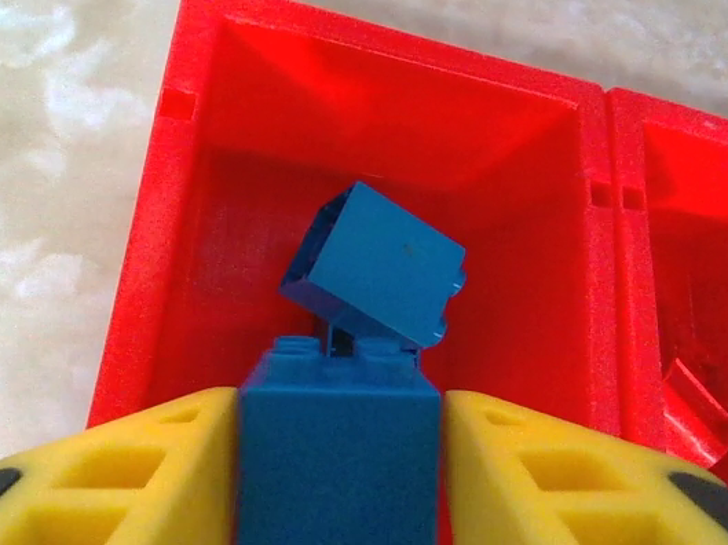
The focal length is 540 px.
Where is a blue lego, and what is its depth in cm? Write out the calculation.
Location: (339, 431)
Endpoints: (241, 440), (438, 444)
Size in pixels = sqrt((438 - 241)^2 + (444 - 440)^2) = 197 px
Real size ≈ 3.0 cm
Depth = focal length * real size / size in pixels = 540 * 3.0 / 197 = 8.2 cm
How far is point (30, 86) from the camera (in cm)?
18.9
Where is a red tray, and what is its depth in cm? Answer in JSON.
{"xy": [293, 101], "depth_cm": 15.7}
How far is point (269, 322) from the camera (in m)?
0.188
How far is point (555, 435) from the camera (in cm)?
7.3
